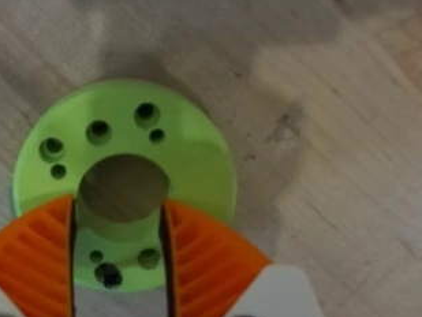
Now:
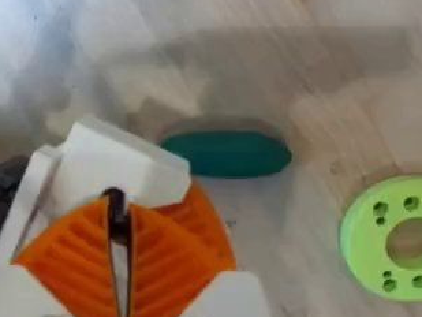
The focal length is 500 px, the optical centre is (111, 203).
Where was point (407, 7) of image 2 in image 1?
out of view
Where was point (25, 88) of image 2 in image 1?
out of view
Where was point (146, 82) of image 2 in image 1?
out of view
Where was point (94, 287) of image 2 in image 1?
on the gripper
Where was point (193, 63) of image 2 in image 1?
out of view
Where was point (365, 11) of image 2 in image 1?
out of view
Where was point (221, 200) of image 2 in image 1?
out of view
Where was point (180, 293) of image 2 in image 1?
on the gripper
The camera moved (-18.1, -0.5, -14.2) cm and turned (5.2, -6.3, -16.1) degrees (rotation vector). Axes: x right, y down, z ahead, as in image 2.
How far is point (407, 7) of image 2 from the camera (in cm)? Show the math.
Match in image 1: out of view, so can't triangulate
Depth by eye: about 31.6 cm
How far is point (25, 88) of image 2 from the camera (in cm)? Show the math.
Match in image 1: out of view, so can't triangulate
Depth by eye: about 38.0 cm
